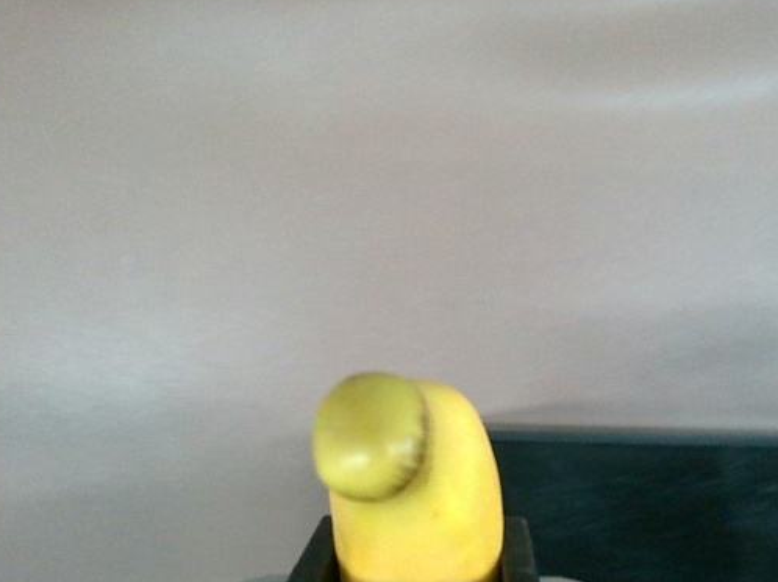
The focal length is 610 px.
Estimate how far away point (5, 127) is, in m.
0.332
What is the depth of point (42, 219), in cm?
33.2
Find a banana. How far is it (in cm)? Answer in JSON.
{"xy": [411, 529], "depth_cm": 12.4}
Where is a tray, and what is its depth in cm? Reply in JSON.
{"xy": [736, 553], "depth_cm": 34.3}
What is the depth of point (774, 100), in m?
0.358
